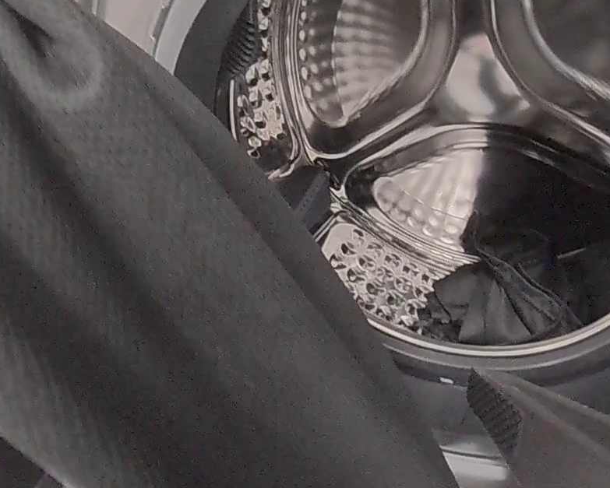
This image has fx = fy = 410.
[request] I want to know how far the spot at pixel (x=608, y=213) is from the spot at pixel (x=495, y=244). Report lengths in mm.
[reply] roughly 154 mm
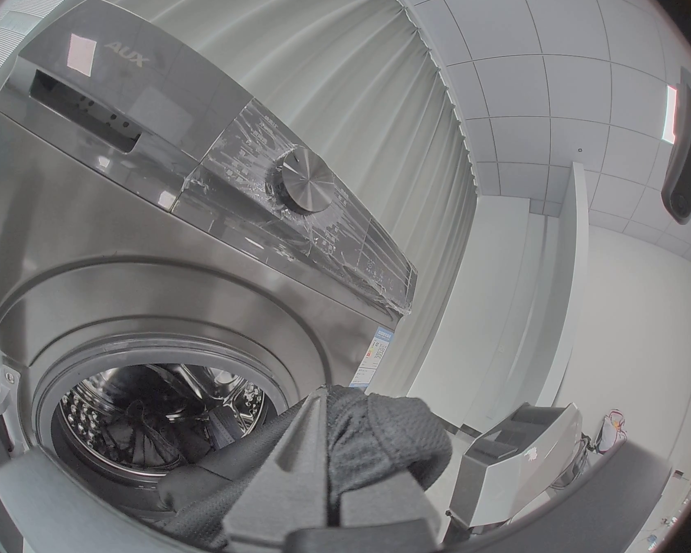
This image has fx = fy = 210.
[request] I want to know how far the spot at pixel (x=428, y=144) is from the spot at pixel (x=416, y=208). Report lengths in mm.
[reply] roughly 528 mm
